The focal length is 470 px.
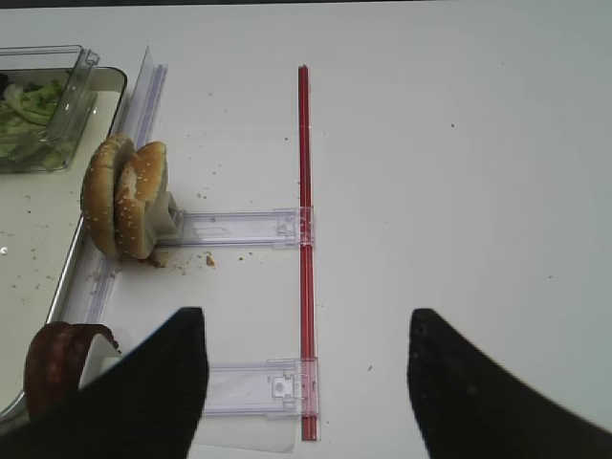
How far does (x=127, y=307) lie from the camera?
0.365 meters

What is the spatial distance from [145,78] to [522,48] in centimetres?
43.9

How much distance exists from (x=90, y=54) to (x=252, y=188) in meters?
0.225

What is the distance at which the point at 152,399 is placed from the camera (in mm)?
84

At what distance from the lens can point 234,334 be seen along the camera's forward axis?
35.1 centimetres

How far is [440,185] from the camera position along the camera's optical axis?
1.429 feet

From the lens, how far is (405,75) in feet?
1.750

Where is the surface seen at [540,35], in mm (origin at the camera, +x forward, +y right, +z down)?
(575, 283, -219)

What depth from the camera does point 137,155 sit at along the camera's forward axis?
0.352m

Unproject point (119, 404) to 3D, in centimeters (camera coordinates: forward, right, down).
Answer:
(7.5, -3.0, 3.0)

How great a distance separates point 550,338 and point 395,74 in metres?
0.324

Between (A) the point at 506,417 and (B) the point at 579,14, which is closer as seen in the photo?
(A) the point at 506,417

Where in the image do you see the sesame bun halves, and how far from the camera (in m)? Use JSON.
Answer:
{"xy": [124, 197], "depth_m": 0.329}

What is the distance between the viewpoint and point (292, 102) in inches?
19.96

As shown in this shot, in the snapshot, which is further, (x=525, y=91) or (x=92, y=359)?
(x=525, y=91)

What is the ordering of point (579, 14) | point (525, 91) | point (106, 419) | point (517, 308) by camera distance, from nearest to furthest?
point (106, 419) → point (517, 308) → point (525, 91) → point (579, 14)

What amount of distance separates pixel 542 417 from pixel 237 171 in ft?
1.303

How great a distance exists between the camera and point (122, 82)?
496mm
